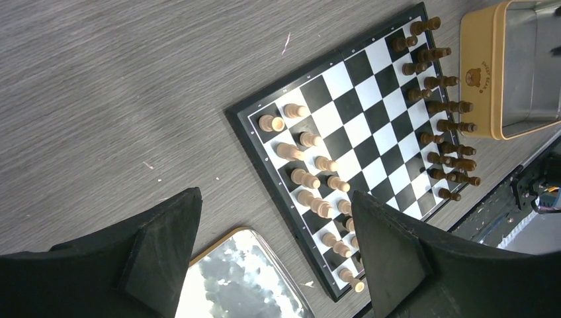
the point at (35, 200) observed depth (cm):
23.7
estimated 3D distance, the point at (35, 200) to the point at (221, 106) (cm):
17.7
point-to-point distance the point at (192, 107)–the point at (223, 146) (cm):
4.9
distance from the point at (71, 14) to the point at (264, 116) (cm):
17.8
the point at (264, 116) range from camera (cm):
28.4
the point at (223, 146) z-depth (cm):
29.5
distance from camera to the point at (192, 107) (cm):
27.6
